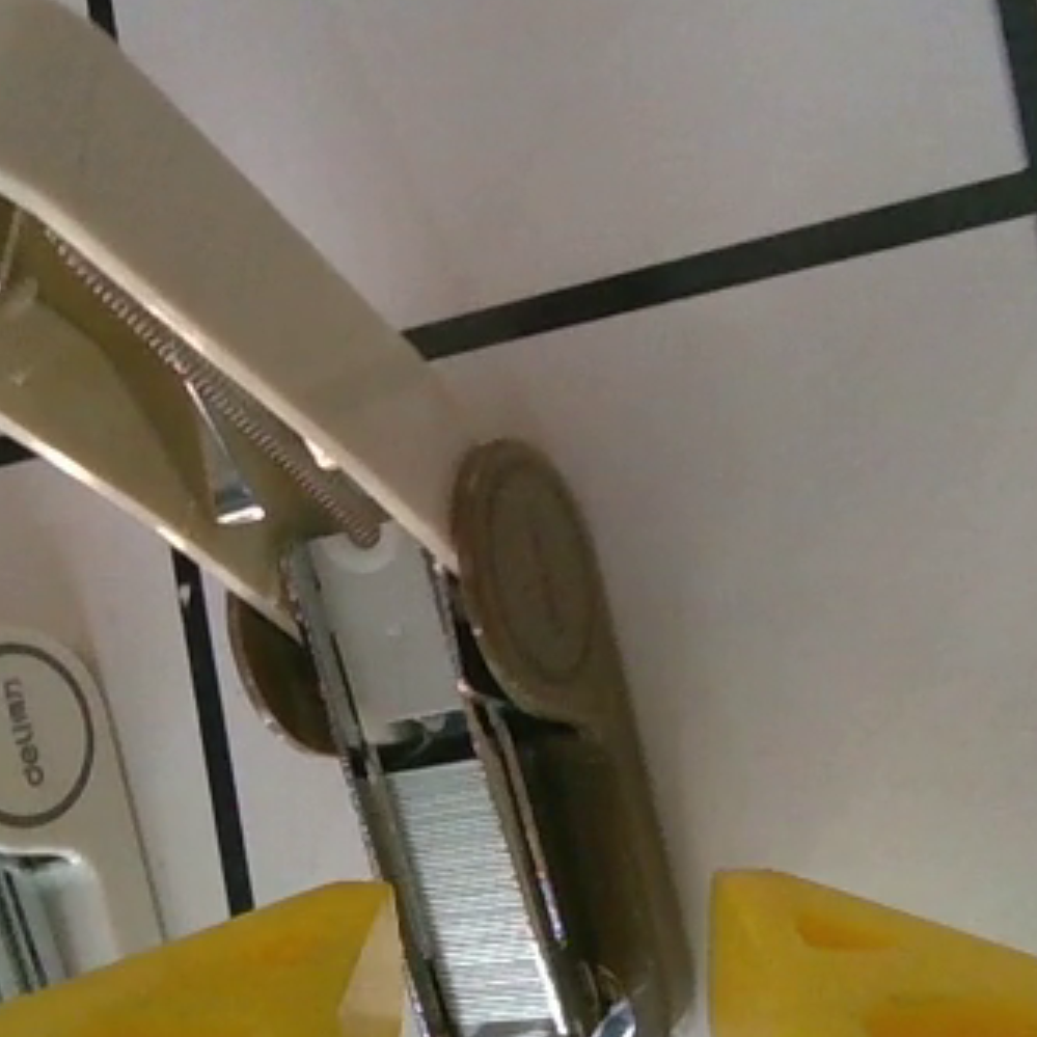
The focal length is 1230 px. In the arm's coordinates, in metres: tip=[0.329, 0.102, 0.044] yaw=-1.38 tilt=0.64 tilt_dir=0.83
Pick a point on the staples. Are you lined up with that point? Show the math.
Staples: at (481, 861)
Going straight down, the gripper lands at: (649, 864)
Offset right in the image ≈ -0.013 m
Offset up in the image ≈ 0.001 m
Image right, in the arm's axes = (cos(yaw), sin(yaw)) = (cos(-1.38), sin(-1.38)) = (0.190, -0.982)
Image up, in the arm's axes = (-sin(yaw), cos(yaw)) = (0.982, 0.190)
Move = offset right × image right + offset up × image up = -0.013 × (0.190, -0.982) + 0.001 × (0.982, 0.190) = (-0.001, 0.013) m
Target = tip + move = (0.329, 0.102) + (-0.001, 0.013) = (0.328, 0.115) m
Distance to move = √((-0.001)² + 0.013²) = 0.013 m
Lined up (within 0.02 m)? 0.013 < 0.02, so yes
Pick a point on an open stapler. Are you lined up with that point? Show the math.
Open stapler: at (116, 225)
Going straight down, the gripper lands at: (649, 864)
Offset right in the image ≈ -0.015 m
Offset up in the image ≈ 0.051 m
Image right, in the arm's axes = (cos(yaw), sin(yaw)) = (cos(-1.38), sin(-1.38)) = (0.190, -0.982)
Image up, in the arm's axes = (-sin(yaw), cos(yaw)) = (0.982, 0.190)
Move = offset right × image right + offset up × image up = -0.015 × (0.190, -0.982) + 0.051 × (0.982, 0.190) = (0.047, 0.024) m
Target = tip + move = (0.329, 0.102) + (0.047, 0.024) = (0.376, 0.126) m
Distance to move = √(0.047² + 0.024²) = 0.053 m
Lined up (within 0.02 m)? 0.053 ≥ 0.02, so no
